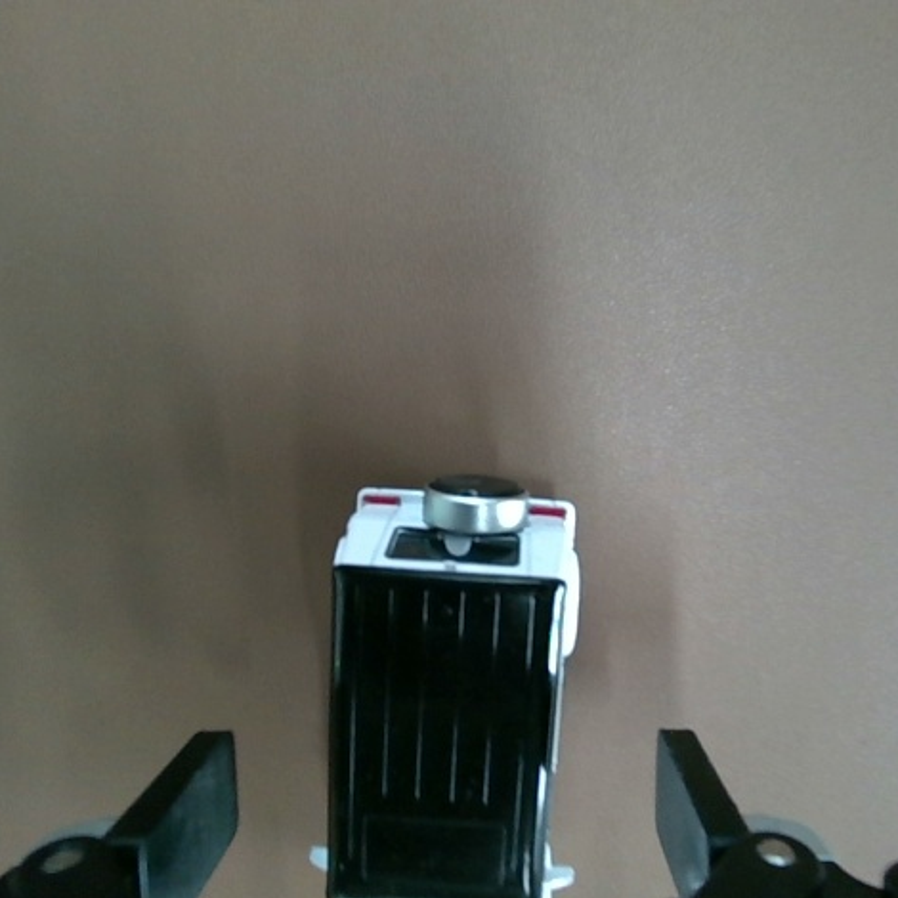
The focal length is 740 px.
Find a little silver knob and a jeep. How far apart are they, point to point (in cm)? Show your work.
Little silver knob: at (476, 505), depth: about 14.0 cm
Jeep: at (449, 717), depth: about 13.3 cm
Offset in the image plane: about 3.8 cm
Depth offset = 14.0 - 13.3 = 0.7 cm
Total distance = sqrt(offset in the image plane^2 + depth offset^2) = sqrt(3.8^2 + 0.7^2) = 3.9 cm
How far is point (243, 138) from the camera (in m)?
0.16
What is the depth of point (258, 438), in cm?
17.6
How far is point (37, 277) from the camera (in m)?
0.17
